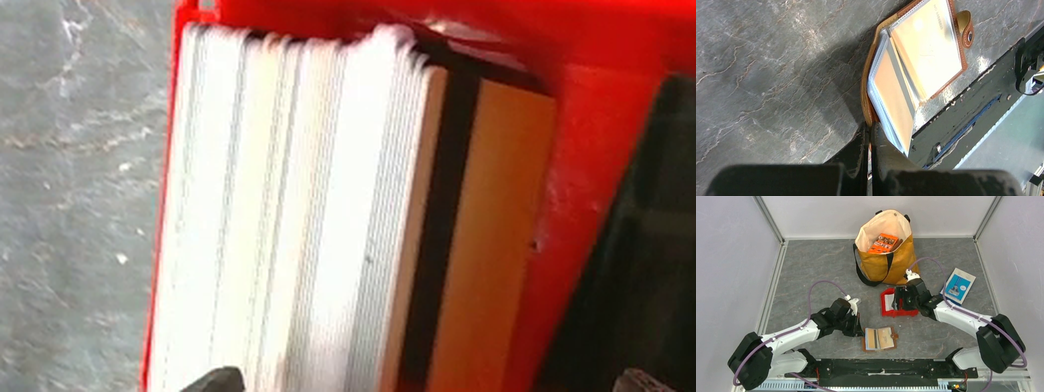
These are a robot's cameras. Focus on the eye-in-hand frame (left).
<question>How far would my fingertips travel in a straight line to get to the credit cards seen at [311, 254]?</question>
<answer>approx. 0.035 m</answer>
